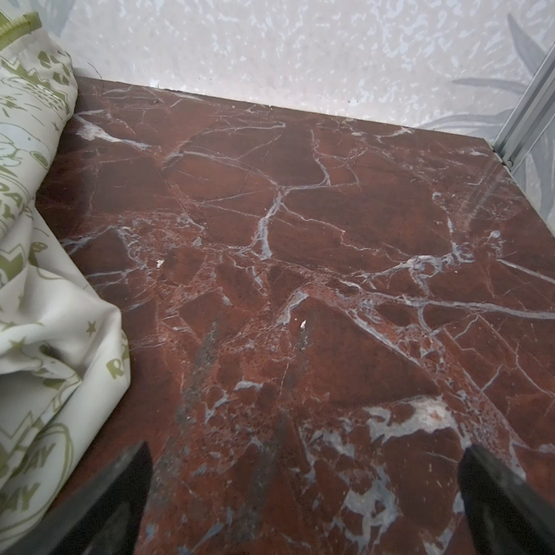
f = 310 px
Measured sideways from the fingers, the position of the zipper is 230mm left.
To point right at the zipper, the image-frame shift for the gripper is up.
In the pointing direction, the distance still to close between the jaws and the zipper is 265mm.
